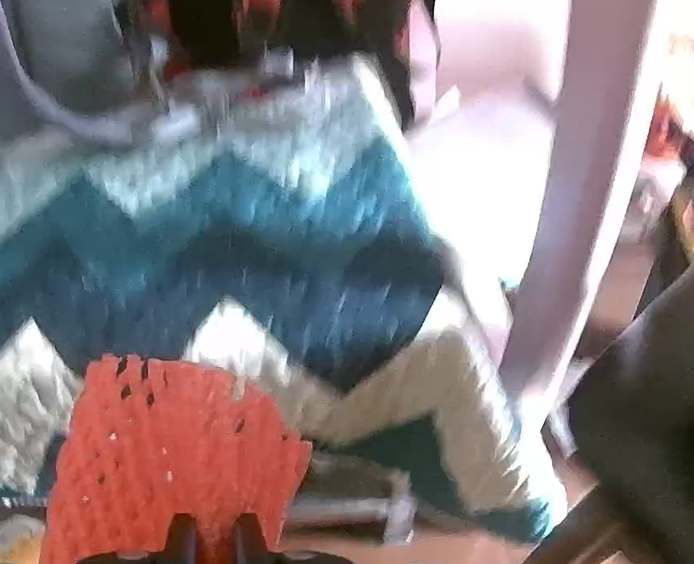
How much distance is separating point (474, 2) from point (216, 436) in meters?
0.739

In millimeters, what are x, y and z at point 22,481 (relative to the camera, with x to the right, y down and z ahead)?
(-274, 167, 440)

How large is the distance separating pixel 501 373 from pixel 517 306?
57 millimetres

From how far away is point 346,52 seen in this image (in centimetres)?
63.3

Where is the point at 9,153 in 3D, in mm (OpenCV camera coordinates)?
(-363, -157, 585)

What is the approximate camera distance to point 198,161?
0.536 meters

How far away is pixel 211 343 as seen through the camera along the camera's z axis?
0.386m

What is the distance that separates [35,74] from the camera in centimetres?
52.9

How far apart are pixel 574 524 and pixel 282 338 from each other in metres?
0.221

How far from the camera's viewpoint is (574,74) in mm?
317

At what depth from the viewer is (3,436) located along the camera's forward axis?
0.398 meters

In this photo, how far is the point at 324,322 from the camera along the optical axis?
0.397 meters

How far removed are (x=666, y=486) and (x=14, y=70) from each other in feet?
1.841

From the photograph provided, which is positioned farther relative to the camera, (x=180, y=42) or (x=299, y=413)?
(x=180, y=42)

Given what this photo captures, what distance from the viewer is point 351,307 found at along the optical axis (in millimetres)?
405

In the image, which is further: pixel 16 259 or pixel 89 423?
pixel 16 259
